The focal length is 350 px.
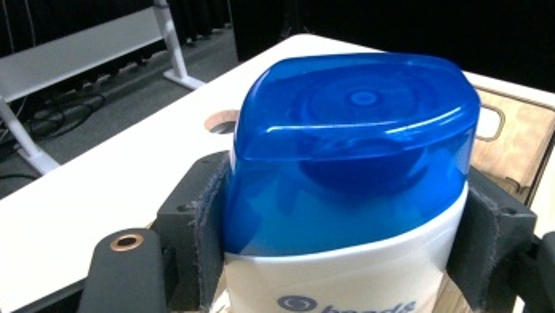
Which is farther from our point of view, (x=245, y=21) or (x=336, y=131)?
(x=245, y=21)

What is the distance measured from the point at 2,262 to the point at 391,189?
320 mm

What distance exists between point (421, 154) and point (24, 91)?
65.35 inches

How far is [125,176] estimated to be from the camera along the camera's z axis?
336 mm

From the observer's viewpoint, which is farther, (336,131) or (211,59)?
(211,59)

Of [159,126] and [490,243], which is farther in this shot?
[159,126]

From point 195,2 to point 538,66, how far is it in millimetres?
1996

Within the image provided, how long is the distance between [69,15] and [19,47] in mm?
248

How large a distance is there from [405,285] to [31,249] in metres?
0.304

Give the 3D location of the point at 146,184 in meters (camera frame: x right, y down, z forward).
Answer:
(-0.119, 0.026, 0.325)

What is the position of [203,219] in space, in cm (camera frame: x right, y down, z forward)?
(-1.5, 1.3, 7.3)

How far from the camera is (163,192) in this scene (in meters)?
0.315

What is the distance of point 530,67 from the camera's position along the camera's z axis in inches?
27.86

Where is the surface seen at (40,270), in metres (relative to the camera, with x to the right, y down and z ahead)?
(-0.174, 0.084, 0.265)

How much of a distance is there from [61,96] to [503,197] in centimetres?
211.6

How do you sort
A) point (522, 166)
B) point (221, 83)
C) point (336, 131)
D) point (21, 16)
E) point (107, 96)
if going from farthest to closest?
1. point (107, 96)
2. point (21, 16)
3. point (221, 83)
4. point (522, 166)
5. point (336, 131)

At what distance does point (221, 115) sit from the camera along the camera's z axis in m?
0.403

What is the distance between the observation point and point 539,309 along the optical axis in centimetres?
6.3

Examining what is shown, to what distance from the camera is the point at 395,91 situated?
0.229 feet

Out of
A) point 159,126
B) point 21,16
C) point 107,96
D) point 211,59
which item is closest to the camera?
point 159,126

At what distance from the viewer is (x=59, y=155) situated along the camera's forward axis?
1.476m

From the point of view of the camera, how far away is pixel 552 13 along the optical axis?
25.07 inches

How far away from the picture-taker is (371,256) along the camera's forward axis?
6.8 cm
